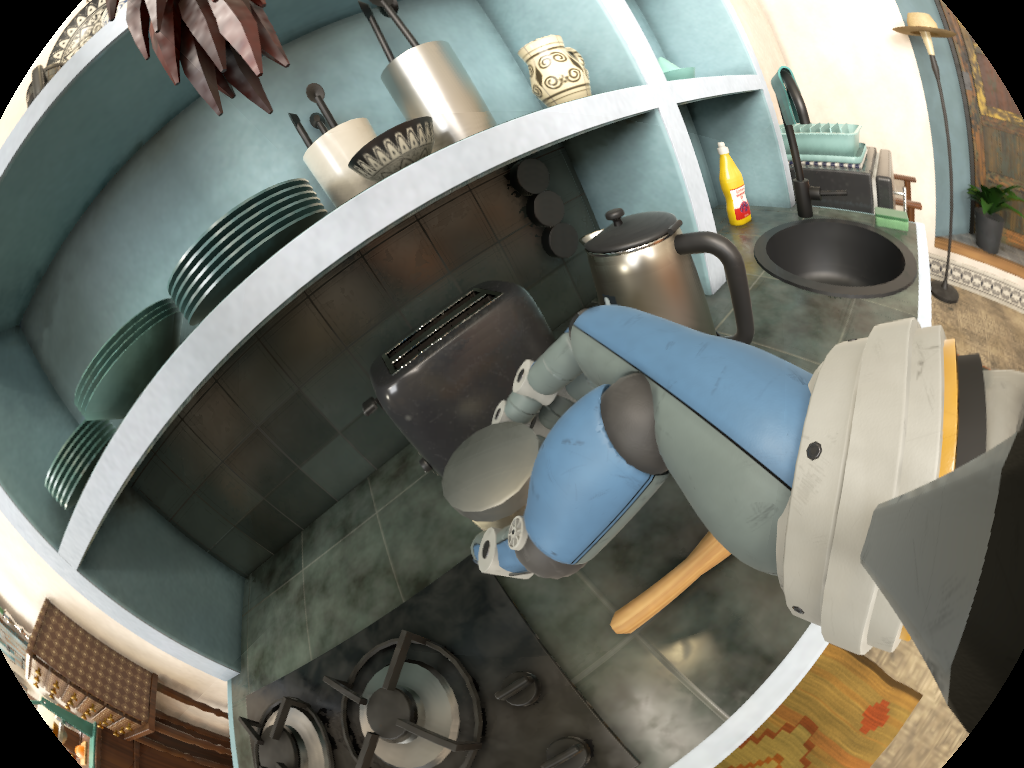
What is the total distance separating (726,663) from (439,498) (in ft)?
1.407

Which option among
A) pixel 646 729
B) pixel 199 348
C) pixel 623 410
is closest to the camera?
pixel 623 410

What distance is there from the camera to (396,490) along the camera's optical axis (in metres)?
0.555

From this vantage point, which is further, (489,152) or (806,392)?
(489,152)

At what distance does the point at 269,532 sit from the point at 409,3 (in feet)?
3.542

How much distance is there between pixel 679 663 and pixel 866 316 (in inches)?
21.37

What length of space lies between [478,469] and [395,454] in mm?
463

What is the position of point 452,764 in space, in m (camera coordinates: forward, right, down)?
(0.181, -0.056, 0.359)

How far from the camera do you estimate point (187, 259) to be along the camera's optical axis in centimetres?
22.0

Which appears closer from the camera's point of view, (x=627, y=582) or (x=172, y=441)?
(x=627, y=582)

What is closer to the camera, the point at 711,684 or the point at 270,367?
the point at 711,684

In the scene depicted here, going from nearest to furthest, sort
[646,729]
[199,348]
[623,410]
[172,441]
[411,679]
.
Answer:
[623,410] → [646,729] → [199,348] → [411,679] → [172,441]

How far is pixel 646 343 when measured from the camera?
0.120m

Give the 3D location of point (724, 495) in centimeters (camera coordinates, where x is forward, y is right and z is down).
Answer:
(7.2, 5.3, 2.8)

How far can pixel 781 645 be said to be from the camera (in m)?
0.164

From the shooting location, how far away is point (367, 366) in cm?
56.2

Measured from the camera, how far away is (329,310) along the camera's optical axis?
50.1 centimetres

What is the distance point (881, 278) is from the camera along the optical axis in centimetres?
45.1

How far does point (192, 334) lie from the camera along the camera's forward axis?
0.732 feet

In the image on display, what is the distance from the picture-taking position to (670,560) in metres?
0.281

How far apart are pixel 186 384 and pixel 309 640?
1.349 ft

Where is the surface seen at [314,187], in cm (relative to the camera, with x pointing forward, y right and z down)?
(42.6, -31.2, -31.0)

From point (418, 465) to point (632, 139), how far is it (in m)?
0.672
